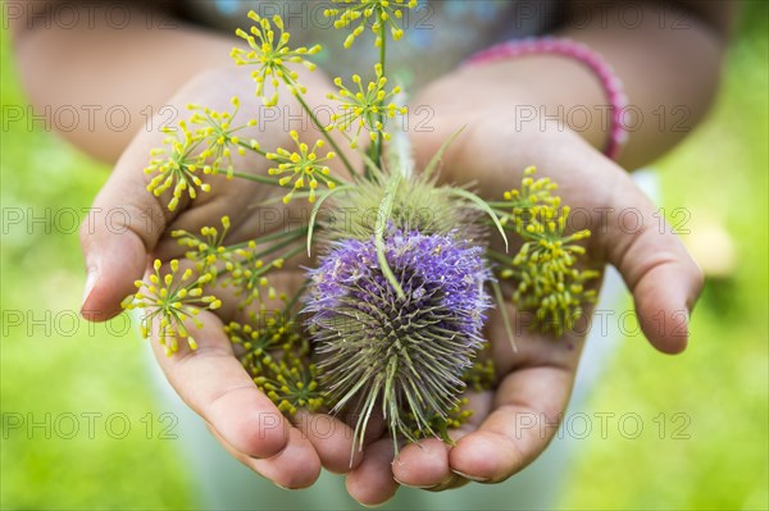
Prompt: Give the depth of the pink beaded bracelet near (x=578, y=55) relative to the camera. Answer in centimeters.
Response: 36.0 centimeters

